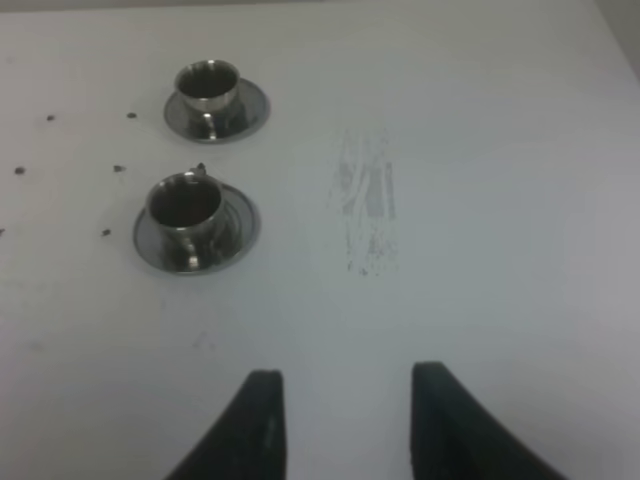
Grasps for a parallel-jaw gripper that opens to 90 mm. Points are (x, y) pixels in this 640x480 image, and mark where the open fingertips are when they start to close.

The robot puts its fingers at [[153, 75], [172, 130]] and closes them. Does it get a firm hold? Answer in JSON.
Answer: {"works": false, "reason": "slips"}

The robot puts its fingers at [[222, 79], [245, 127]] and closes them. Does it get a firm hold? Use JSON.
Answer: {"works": true}

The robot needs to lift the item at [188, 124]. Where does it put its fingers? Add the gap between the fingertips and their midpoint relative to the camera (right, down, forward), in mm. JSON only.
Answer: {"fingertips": [[168, 119], [261, 98]], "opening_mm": 87, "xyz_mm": [-93, -123, 552]}

